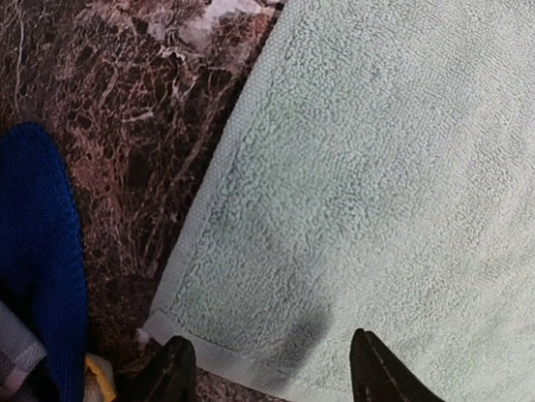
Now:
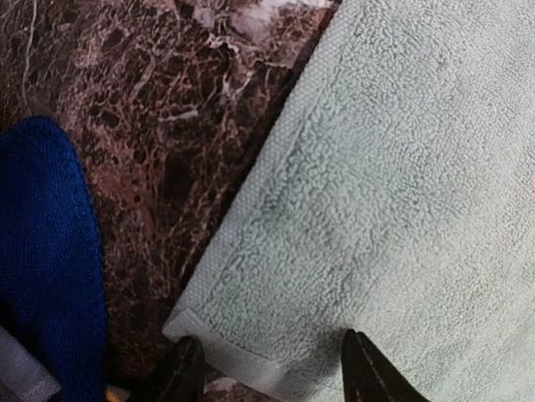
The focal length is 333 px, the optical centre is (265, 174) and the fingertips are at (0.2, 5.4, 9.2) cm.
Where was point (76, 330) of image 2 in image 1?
[62, 304]
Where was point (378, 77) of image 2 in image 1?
[310, 94]
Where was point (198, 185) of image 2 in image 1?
[155, 175]
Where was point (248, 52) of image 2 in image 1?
[193, 59]
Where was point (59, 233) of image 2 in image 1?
[45, 218]
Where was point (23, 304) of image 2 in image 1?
[17, 279]
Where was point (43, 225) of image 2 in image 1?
[32, 212]
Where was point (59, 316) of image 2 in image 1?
[47, 290]
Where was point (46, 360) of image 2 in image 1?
[35, 328]
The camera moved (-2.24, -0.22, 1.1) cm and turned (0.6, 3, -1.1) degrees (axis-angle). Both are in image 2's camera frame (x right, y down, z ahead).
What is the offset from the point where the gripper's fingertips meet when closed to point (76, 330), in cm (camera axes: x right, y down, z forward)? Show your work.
Same point in image 1: (62, 304)
Lens distortion: too large to triangulate
Estimated depth: about 8.6 cm
Right of the camera: about -6.0 cm
Down from the camera: about 5.0 cm
Offset = (right, down, depth) - fingertips = (-6.0, 5.0, 8.6) - (0.2, 5.4, 9.2) = (-6.2, -0.4, -0.6) cm
Between the fingers? no
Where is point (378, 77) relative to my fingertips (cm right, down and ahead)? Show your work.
Same point in image 1: (310, 94)
Lens distortion: noticeable, but triangulation still works here
With the camera's turn undone = (310, 94) rotated by (-0.6, -3, 1.1) degrees = (294, 99)
Parallax in x = 294 - 378 = -84 px
Pixels from centre = 294 - 265 = 29 px
Depth = (focal length * move right - pixels from centre * move ahead) / parallax = (333 * (-2.24) - 29 * 1.1) / (-84) = (-745.92 - 31.9) / (-84) = -777.82 / (-84) = 9.3 cm
Right of the camera: about 3.4 cm
Down from the camera: about -2.9 cm
Offset = (right, down, depth) - fingertips = (3.4, -2.9, 9.3) - (0.2, 5.4, 9.2) = (3.2, -8.3, 0.1) cm
Between the fingers? no
